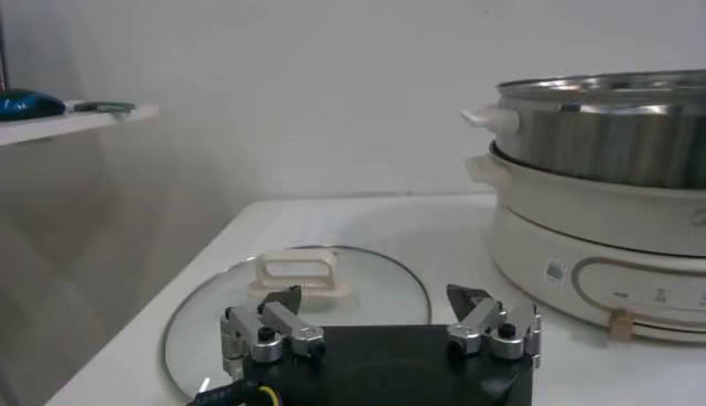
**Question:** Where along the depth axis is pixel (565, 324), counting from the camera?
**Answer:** 0.353 metres

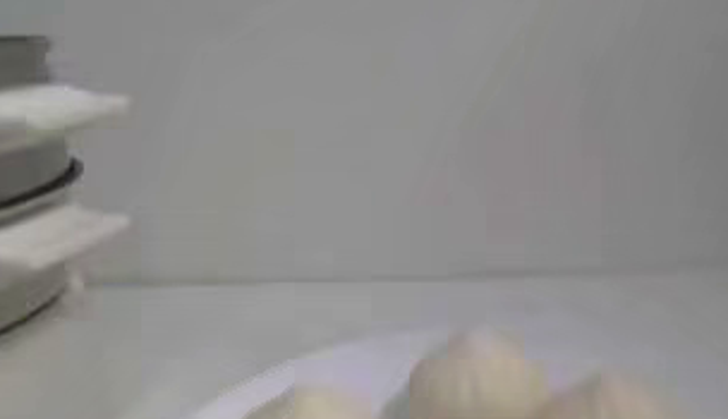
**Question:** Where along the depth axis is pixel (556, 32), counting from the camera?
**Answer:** 0.640 metres

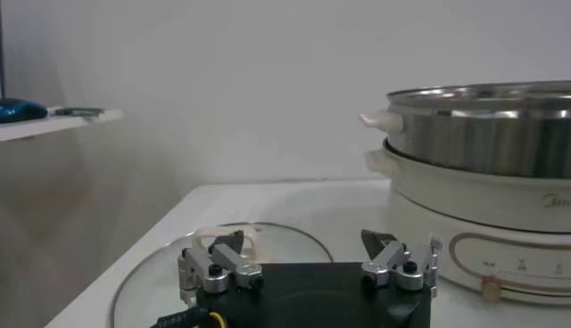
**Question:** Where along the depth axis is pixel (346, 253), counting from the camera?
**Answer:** 0.435 metres

